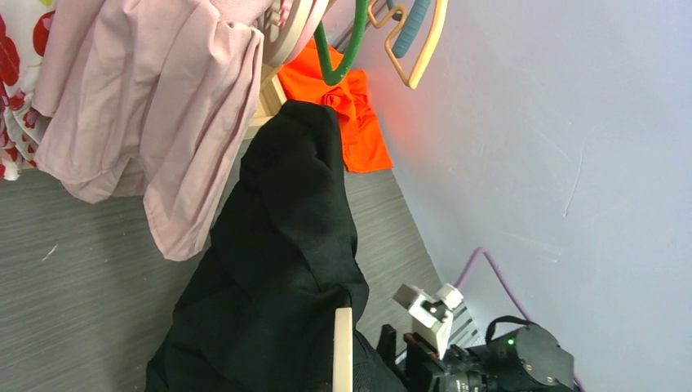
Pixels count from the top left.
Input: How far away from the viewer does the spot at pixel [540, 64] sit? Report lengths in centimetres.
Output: 64.3 cm.
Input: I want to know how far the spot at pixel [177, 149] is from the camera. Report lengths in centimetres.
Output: 19.3 cm.
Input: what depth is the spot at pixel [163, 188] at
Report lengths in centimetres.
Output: 22.3 cm.
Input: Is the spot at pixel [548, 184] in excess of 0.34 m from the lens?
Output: Yep.
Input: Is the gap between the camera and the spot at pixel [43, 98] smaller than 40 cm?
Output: Yep.
